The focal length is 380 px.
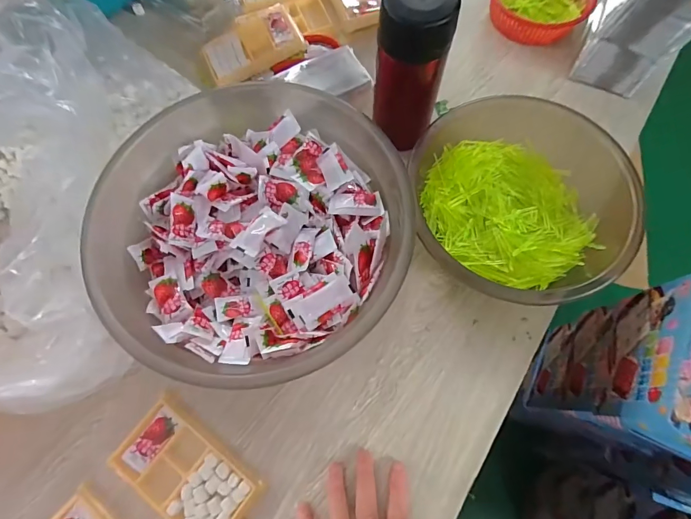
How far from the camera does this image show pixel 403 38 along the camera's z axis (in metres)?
0.34

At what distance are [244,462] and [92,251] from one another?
237mm

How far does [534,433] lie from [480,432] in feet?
2.61

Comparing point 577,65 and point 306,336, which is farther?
point 577,65

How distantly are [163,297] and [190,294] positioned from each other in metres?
0.03

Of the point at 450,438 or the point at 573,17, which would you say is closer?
the point at 450,438

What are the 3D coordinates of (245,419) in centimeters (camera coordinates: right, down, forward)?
(-9.8, 15.8, 37.3)

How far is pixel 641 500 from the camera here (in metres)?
0.57

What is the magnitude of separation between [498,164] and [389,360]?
0.811ft

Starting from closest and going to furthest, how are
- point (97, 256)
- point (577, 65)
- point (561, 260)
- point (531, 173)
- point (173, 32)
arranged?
point (97, 256), point (561, 260), point (531, 173), point (577, 65), point (173, 32)

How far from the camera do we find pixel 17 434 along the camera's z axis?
0.37 m

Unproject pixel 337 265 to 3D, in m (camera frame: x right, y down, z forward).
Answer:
(-0.008, 0.006, 0.366)

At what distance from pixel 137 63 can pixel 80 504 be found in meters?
0.47

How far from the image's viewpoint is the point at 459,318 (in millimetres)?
400

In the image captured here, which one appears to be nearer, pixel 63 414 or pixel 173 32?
pixel 63 414

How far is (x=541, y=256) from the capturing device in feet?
1.23

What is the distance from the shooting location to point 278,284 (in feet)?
1.19

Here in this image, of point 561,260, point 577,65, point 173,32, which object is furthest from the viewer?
point 173,32

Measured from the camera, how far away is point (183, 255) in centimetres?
38.4

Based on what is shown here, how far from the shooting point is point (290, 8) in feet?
1.82

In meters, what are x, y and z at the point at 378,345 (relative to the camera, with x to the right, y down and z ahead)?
(0.034, 0.090, 0.394)

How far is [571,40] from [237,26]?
1.566 ft

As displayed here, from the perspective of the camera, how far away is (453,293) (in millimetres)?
411
